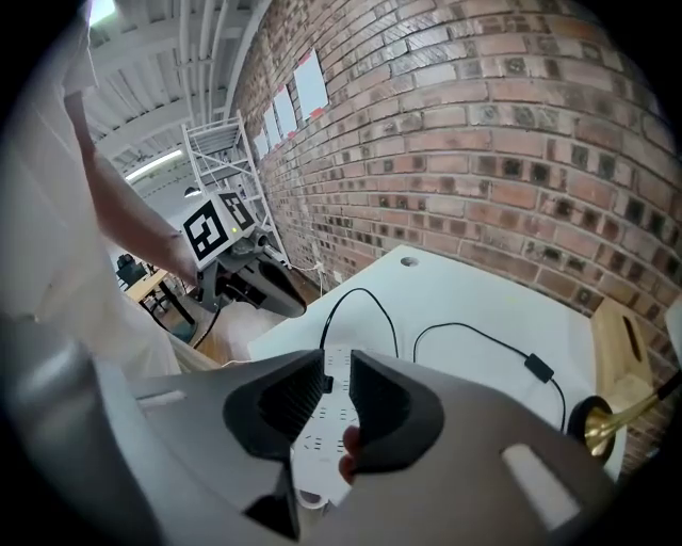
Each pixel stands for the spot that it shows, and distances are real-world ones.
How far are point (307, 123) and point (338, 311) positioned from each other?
2.916ft

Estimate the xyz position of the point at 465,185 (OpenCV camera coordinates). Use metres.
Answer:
(0.328, -0.225, 0.326)

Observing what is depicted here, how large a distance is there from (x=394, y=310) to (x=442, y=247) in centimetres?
29.2

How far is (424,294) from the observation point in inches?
14.47

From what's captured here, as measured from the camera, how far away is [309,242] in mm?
1302

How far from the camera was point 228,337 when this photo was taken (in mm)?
1350

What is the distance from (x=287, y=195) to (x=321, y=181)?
0.557 m

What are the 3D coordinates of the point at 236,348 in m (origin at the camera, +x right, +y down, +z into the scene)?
(-0.937, 0.698, 1.232)

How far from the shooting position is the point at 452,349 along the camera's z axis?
24.2 cm

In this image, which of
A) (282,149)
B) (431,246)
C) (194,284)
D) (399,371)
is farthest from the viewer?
(282,149)

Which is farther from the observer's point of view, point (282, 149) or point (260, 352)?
point (282, 149)

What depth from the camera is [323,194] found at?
2.745 feet

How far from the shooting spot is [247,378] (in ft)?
0.191

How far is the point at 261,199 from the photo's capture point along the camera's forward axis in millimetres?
1667

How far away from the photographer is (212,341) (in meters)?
1.320

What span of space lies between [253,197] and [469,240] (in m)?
1.985

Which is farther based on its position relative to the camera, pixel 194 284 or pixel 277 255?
pixel 277 255
